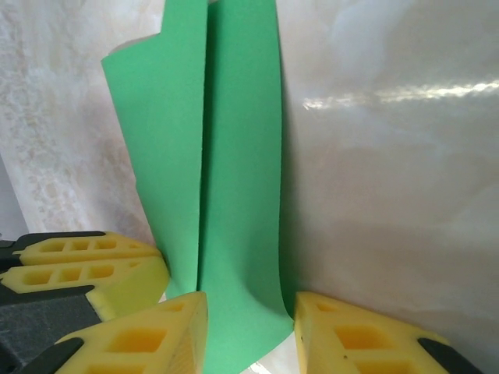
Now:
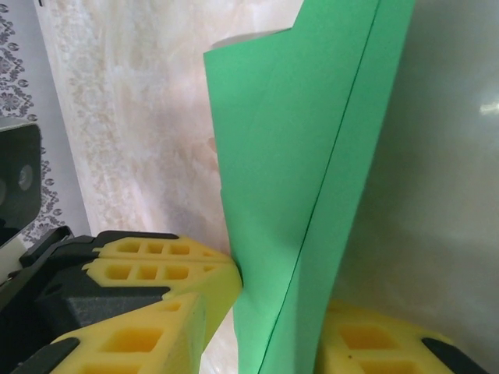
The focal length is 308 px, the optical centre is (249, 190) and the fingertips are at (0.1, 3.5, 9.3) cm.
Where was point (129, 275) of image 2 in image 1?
[49, 279]
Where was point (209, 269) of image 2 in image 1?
[135, 265]
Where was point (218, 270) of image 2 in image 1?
[144, 264]
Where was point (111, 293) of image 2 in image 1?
[30, 298]
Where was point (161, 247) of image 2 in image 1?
[86, 244]
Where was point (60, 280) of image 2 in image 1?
out of view
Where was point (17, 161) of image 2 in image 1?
out of view
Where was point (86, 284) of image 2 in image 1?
[2, 292]
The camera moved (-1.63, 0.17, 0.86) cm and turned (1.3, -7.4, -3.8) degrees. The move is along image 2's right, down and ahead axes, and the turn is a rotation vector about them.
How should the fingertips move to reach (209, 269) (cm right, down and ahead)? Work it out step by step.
In image 1: (135, 265)
Lens distortion: small
With the camera's turn undone = (135, 265) rotated by (-1.3, 7.4, 3.8) degrees = (173, 263)
Disparity in x = 173 - 209 = -36 px
Pixels from centre = 173 - 249 = -76 px
Depth = (focal length * move right - pixels from centre * move ahead) / disparity = (308 * (-1.63) - (-76) * 0.86) / (-36) = (-502.04 - (-65.36)) / (-36) = -436.68 / (-36) = 12.1 cm
Right of the camera = (x - centre x) * depth / focal length = (209 - 249) * 12.1 / 308 = -1.6 cm
Down from the camera = (y - centre y) * depth / focal length = (269 - 190) * 12.1 / 308 = 3.1 cm
From the fingertips = (right, down, depth) - fingertips = (-1.6, 3.1, 12.1) - (0.1, 3.5, 9.3) = (-1.7, -0.4, 2.8) cm
Would closing now pinch that exact spot? no
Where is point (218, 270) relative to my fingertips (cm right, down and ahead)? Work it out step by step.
In image 1: (144, 264)
Lens distortion: small
With the camera's turn undone = (144, 264) rotated by (-1.3, 7.4, 3.8) degrees = (182, 263)
Disparity in x = 182 - 218 = -36 px
Pixels from centre = 182 - 249 = -67 px
Depth = (focal length * move right - pixels from centre * move ahead) / disparity = (308 * (-1.63) - (-67) * 0.86) / (-36) = (-502.04 - (-57.62)) / (-36) = -444.42 / (-36) = 12.3 cm
Right of the camera = (x - centre x) * depth / focal length = (218 - 249) * 12.3 / 308 = -1.2 cm
Down from the camera = (y - centre y) * depth / focal length = (270 - 190) * 12.3 / 308 = 3.2 cm
From the fingertips = (right, down, depth) - fingertips = (-1.2, 3.2, 12.3) - (0.1, 3.5, 9.3) = (-1.3, -0.3, 3.0) cm
Would closing now pinch that exact spot? no
